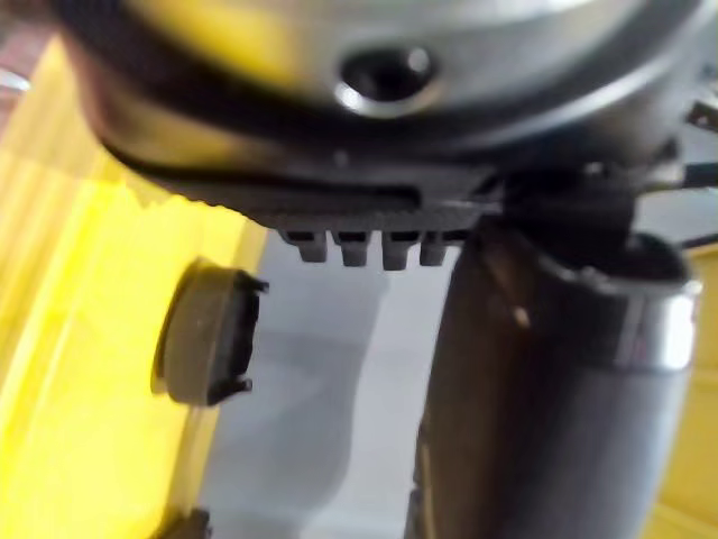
The distance between the lens and the spot at pixel (64, 439) is 18.0cm.
Between the spot at pixel (64, 439) and the spot at pixel (330, 17), the distance is 24.1cm.
The straight-line distance between the spot at pixel (495, 427) and the spot at pixel (79, 32) is 8.0cm.
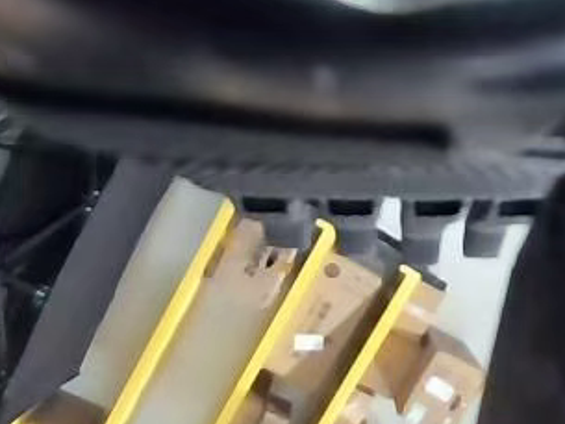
The distance between the lens and the spot at pixel (365, 124) is 5.4cm.
Between the spot at pixel (302, 176) and the spot at pixel (365, 124), the distance is 1.9cm.
The straight-line distance between the spot at pixel (267, 184) and the spot at pixel (243, 30) is 2.9cm.
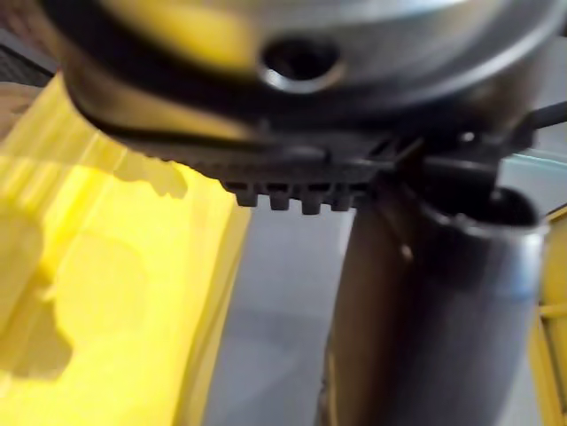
The distance between the lens and the spot at pixel (337, 346) is 7.5cm.
Between the spot at pixel (67, 184) and the spot at pixel (244, 182), the distance is 10.4cm.
The straight-line distance between the spot at pixel (297, 183) and the spot at pixel (258, 143) is 2.6cm.
